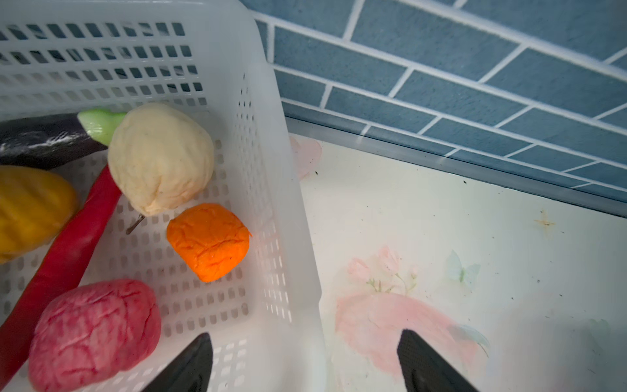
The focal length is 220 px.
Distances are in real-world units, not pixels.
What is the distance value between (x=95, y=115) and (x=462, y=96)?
0.327 metres

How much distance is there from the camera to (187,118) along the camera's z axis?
181 mm

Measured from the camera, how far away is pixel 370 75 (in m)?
0.205

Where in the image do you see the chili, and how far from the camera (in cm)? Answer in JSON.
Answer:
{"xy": [67, 258], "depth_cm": 16.5}

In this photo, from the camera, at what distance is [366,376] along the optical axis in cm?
21.8

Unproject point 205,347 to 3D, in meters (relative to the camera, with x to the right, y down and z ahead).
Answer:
(-0.038, 0.048, 0.085)

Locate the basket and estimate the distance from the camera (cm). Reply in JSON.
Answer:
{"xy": [261, 176], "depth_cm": 15.9}

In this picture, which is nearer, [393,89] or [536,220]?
[393,89]

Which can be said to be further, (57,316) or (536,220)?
(536,220)

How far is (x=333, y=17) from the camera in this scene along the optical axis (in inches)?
6.45

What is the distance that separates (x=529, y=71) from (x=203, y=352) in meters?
0.286

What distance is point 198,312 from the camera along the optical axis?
0.199m

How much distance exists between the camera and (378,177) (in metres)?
0.264

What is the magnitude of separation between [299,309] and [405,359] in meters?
0.054

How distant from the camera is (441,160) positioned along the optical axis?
11.67 inches

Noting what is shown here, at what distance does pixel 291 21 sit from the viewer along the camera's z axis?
17.2cm

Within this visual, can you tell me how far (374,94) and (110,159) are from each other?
9.43 inches

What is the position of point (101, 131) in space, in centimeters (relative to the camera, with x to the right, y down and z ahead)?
(-17.1, -6.5, 18.4)
